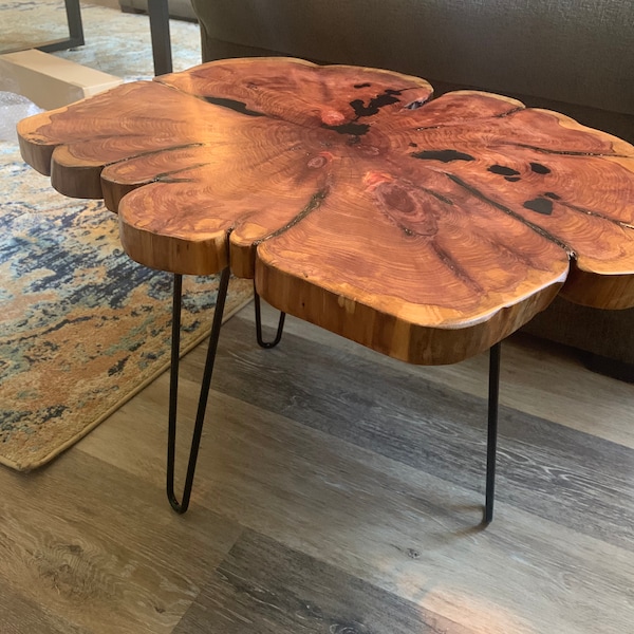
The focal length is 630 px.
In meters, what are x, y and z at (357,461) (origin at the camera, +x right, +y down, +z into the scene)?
(0.07, 0.25, 1.11)

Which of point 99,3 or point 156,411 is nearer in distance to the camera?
point 156,411

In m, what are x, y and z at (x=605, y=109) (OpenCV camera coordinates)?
(0.52, -0.37, 1.13)

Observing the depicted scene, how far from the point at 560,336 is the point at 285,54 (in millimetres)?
853

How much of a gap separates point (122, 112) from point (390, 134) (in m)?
0.39

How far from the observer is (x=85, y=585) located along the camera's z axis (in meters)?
0.89

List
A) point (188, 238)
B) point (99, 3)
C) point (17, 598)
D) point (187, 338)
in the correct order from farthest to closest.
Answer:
point (99, 3) → point (187, 338) → point (17, 598) → point (188, 238)

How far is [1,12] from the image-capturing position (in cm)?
335

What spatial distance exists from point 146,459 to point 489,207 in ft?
2.30

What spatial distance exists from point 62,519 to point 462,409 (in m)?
0.73

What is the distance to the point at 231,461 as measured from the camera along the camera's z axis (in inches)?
42.8

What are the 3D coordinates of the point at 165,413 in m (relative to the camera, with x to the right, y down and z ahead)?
(-0.28, 0.18, 1.16)

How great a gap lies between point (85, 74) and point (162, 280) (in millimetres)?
1154

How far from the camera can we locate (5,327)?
1331mm

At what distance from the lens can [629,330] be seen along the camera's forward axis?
4.01 feet

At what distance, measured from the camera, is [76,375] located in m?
1.22

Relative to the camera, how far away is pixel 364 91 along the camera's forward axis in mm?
1056

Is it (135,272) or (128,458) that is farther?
(135,272)

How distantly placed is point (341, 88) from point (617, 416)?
2.63ft

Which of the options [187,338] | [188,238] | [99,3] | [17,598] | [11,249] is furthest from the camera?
[99,3]

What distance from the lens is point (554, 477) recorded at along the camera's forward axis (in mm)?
1093

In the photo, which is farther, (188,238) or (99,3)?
(99,3)

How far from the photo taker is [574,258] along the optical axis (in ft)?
2.20
